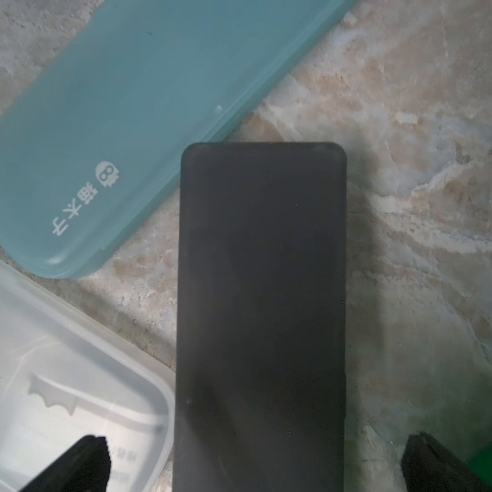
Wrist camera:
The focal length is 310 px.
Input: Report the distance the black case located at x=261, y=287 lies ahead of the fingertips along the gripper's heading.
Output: The black case located at x=261, y=287: 4 cm.
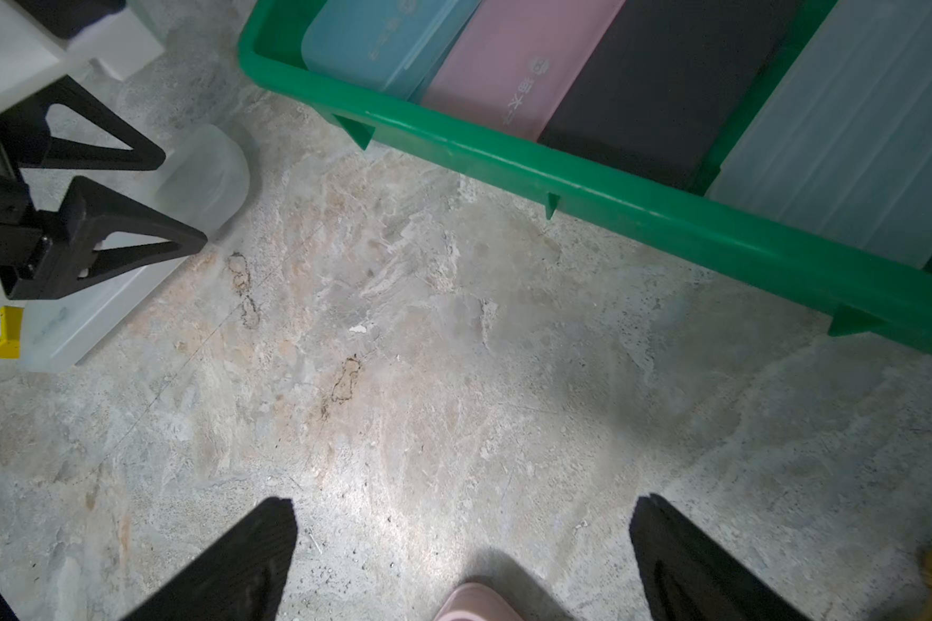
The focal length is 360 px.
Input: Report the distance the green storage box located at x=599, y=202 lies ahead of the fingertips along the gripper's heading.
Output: The green storage box located at x=599, y=202: 8 cm.
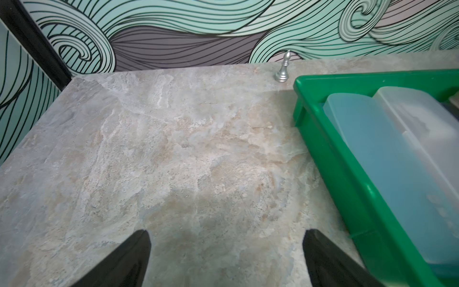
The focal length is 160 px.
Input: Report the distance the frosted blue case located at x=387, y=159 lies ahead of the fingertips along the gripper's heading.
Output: The frosted blue case located at x=387, y=159: 10 cm.
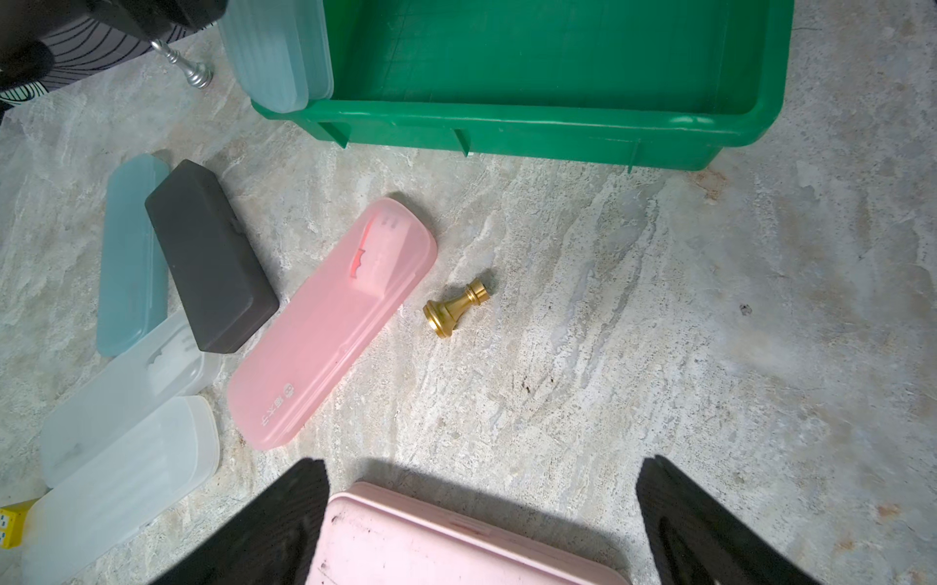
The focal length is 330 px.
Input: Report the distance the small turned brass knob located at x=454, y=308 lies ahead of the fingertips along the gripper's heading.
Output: The small turned brass knob located at x=454, y=308: 14 cm.
